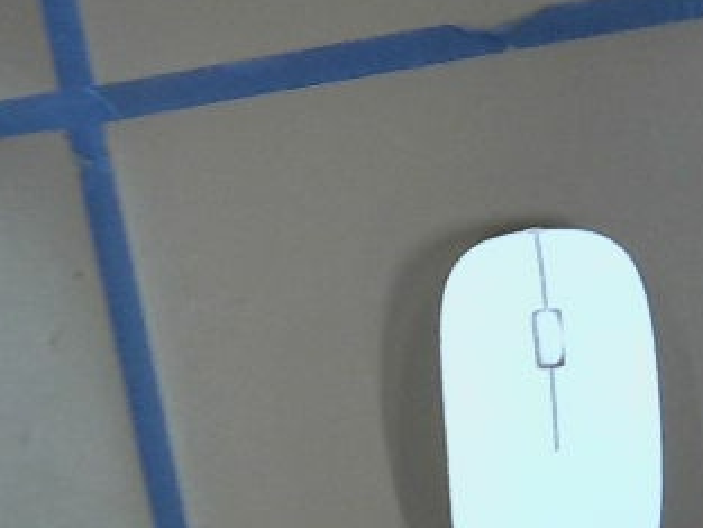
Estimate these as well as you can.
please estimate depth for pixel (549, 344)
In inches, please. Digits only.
11.3
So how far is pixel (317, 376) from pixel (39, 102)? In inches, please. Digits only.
4.3
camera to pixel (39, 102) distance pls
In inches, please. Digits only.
11.3
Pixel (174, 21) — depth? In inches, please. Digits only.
11.1
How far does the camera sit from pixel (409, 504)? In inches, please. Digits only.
12.3
